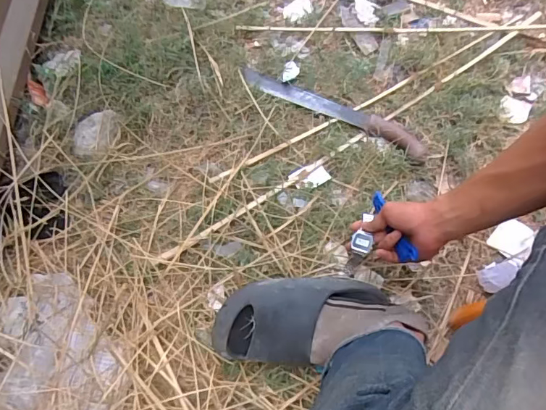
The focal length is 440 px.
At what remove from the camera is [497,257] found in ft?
2.436

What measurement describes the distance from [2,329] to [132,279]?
0.713 feet

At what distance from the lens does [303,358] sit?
2.078 ft

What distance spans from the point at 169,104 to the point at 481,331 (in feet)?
2.288

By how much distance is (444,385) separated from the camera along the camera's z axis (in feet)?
0.902

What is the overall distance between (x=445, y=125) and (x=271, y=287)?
1.495ft

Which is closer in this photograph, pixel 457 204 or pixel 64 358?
pixel 457 204

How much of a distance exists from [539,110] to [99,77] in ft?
2.812

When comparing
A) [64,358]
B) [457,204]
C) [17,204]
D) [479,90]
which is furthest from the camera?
[479,90]

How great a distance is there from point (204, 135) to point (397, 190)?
374 mm

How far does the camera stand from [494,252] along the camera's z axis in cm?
74.5

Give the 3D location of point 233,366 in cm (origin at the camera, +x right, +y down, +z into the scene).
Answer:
(-6.1, 24.8, 67.4)

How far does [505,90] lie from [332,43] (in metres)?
0.361

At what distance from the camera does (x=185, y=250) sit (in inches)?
28.67

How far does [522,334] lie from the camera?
0.287 metres

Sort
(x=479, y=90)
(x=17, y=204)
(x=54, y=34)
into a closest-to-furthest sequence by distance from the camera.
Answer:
(x=17, y=204) → (x=479, y=90) → (x=54, y=34)

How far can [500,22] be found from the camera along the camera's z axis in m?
0.948

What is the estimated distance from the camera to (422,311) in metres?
0.717

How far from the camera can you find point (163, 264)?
0.704 meters

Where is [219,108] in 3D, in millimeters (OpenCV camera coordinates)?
(-103, -187, 847)

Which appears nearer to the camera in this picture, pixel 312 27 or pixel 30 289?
pixel 30 289

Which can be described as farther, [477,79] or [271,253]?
[477,79]

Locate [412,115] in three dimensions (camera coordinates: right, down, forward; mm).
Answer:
(267, -171, 839)
